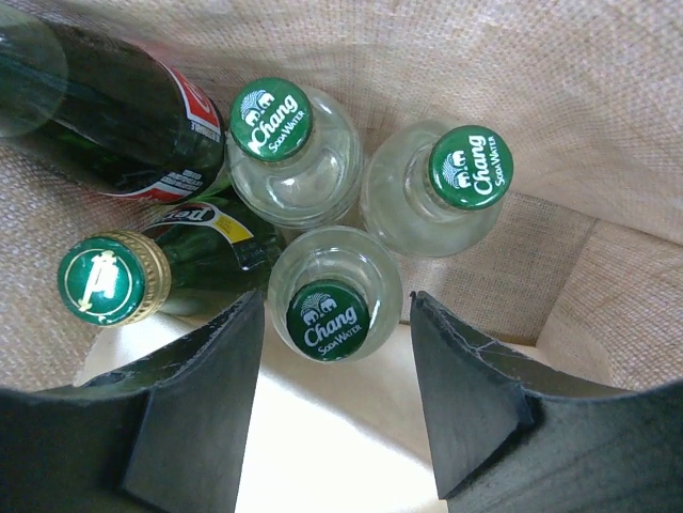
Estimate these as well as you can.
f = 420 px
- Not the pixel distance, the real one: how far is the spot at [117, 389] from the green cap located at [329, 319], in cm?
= 7.1
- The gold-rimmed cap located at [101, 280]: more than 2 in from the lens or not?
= Yes
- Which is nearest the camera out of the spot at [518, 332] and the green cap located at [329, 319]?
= green cap located at [329, 319]
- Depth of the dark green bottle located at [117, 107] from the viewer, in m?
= 0.126
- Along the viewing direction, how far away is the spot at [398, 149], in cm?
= 17.2
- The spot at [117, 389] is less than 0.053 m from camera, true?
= No
